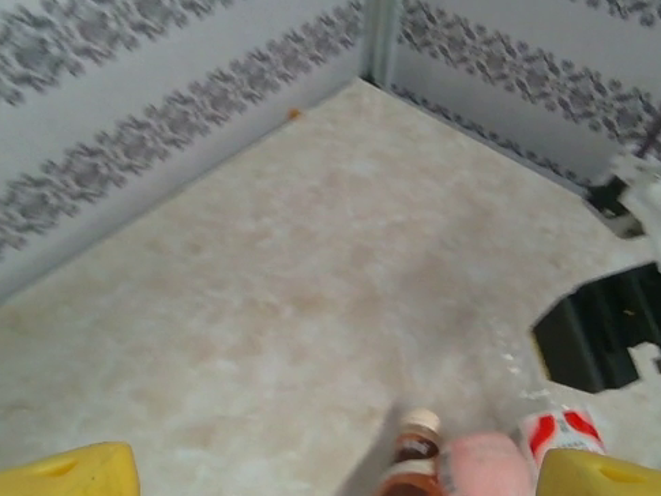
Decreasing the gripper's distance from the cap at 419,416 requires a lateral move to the right.
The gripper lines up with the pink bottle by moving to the right.
